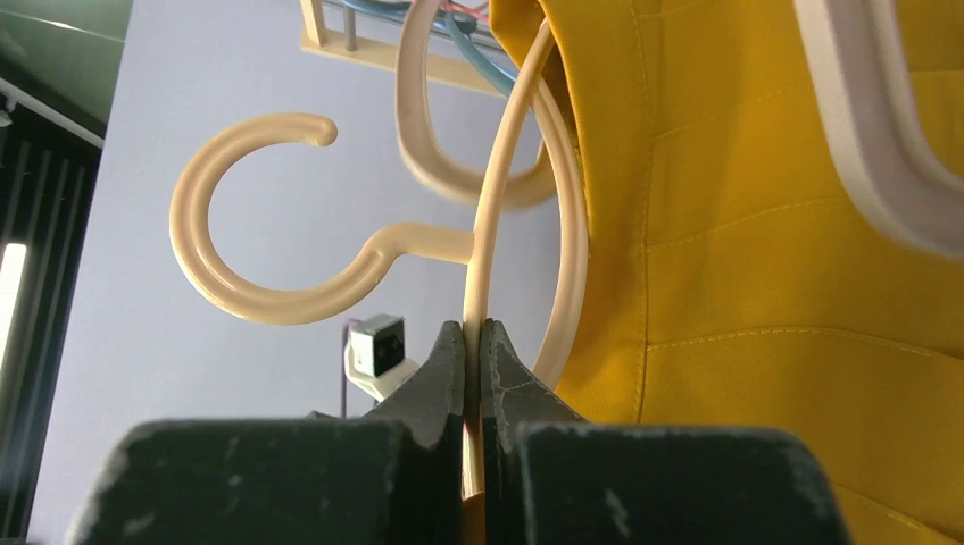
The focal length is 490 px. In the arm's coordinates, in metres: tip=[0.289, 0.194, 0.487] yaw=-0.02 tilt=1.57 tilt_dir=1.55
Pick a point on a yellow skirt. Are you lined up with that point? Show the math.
Yellow skirt: at (771, 320)
Going straight down, the gripper lands at: (689, 364)
Gap right in the picture ≈ 0.021 m
Gap up in the picture ≈ 0.007 m
Picture right, in the arm's axes = (cos(yaw), sin(yaw)) = (cos(-0.02), sin(-0.02)) = (1.000, -0.020)
Picture up, in the arm's axes = (-sin(yaw), cos(yaw)) = (0.020, 1.000)
Move = gap right × picture right + gap up × picture up = 0.021 × (1.000, -0.020) + 0.007 × (0.020, 1.000) = (0.021, 0.007) m
Goal = tip + move = (0.289, 0.194) + (0.021, 0.007) = (0.310, 0.201) m
Distance to move = √(0.021² + 0.007²) = 0.022 m
Lined up (within 0.02 m)? 0.022 ≥ 0.02, so no
